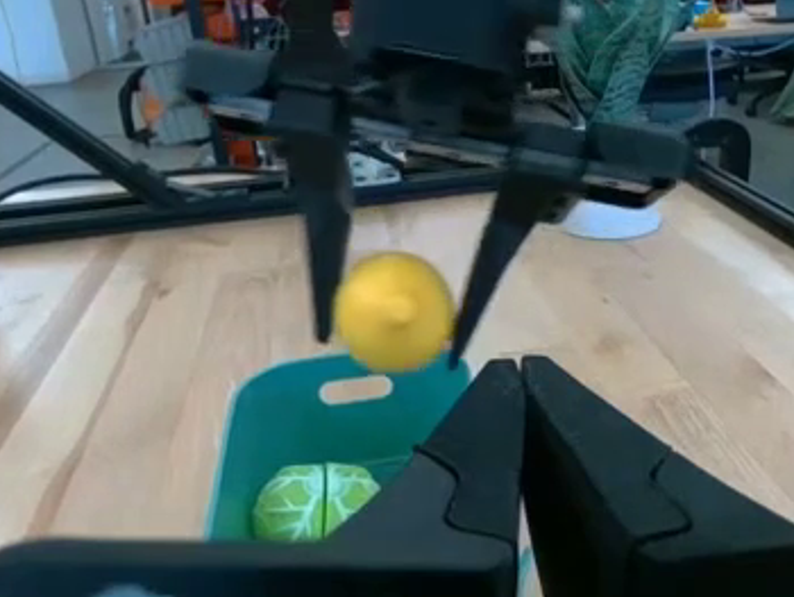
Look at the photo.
Q1. I'm about to grab the lemon. How wide is it in millimetres?
A1. Looks like 42 mm.

Q2. Looking at this photo, what's the depth of the lemon in millimetres?
A2. Maybe 247 mm.

